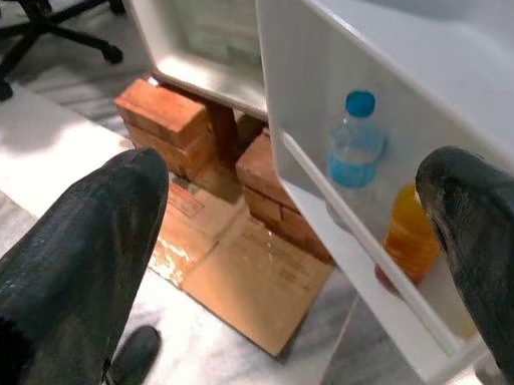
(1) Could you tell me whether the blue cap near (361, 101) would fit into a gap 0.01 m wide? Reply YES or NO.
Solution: NO
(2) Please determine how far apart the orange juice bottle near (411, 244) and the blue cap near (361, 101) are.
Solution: roughly 0.138 m
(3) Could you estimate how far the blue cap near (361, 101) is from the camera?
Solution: roughly 0.383 m
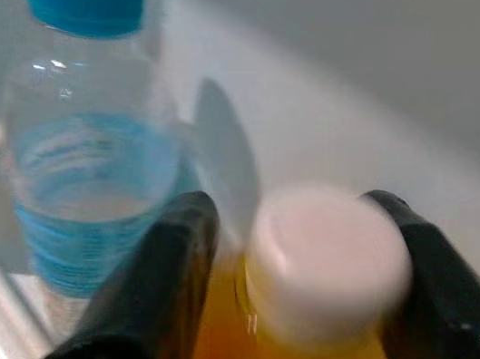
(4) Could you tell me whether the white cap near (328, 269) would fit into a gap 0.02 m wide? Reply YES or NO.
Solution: NO
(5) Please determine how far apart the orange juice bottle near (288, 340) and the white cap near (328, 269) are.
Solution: roughly 0.017 m
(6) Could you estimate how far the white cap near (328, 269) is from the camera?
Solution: roughly 0.063 m
